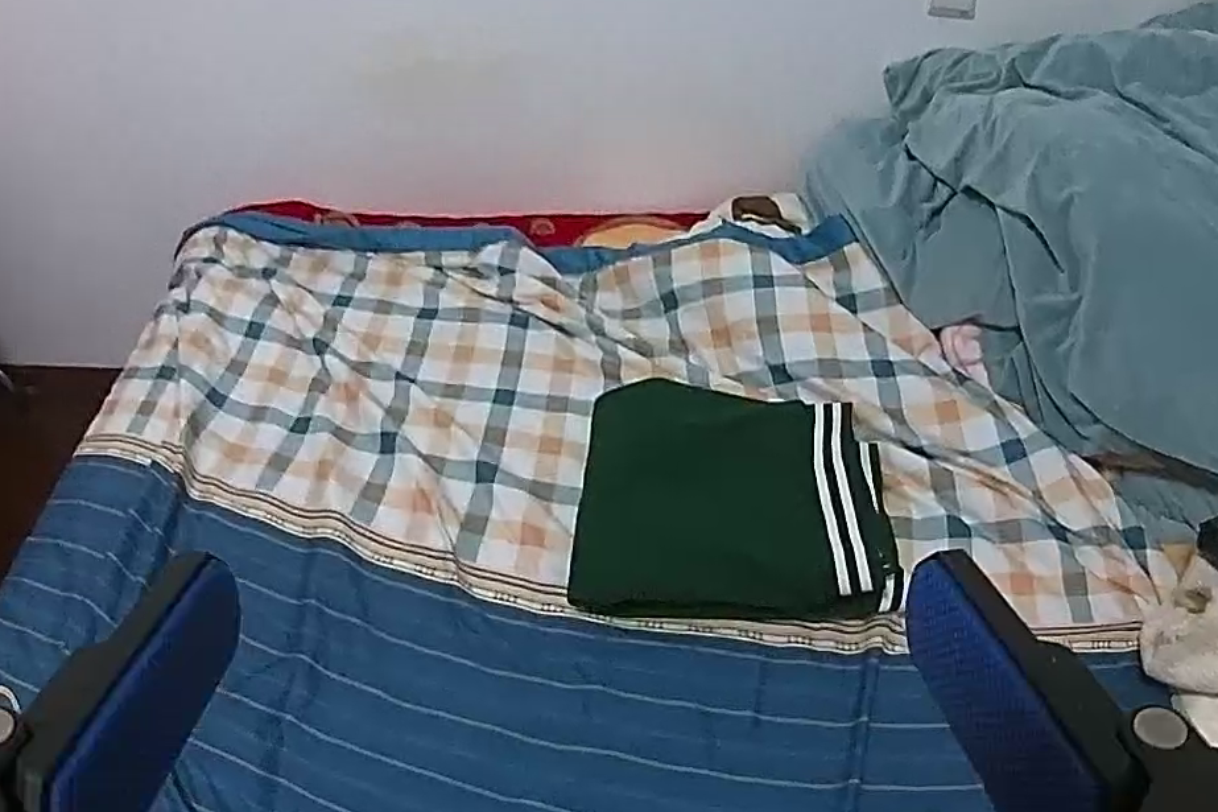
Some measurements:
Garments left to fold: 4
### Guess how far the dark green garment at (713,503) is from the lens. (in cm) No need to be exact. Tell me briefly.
Somewhere near 82cm.

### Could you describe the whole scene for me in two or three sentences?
A bed stands against a plain pale wall, covered with a checked fabric that has a blue section with thin pale stripes. A neatly folded dark green item with white stripes rests on it, and a rumpled grey-green blanket is heaped on the right. Two gripper fingers with blue pads reach in from the lower left and lower right.

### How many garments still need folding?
4 garments

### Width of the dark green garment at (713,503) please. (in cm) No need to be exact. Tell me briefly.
Roughly 32cm.

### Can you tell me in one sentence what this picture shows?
A folded dark green item with white stripes lies on a bed covered in checked and blue striped fabric, with two blue-padded gripper fingers in the foreground.

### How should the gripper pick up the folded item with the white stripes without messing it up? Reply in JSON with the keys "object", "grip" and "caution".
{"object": "folded dark green cloth item with white stripes", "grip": "close gently on a folded edge, taking all the layers together", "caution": "lift slowly and keep it level so it doesn't unfold, and avoid pinching the bedding underneath"}

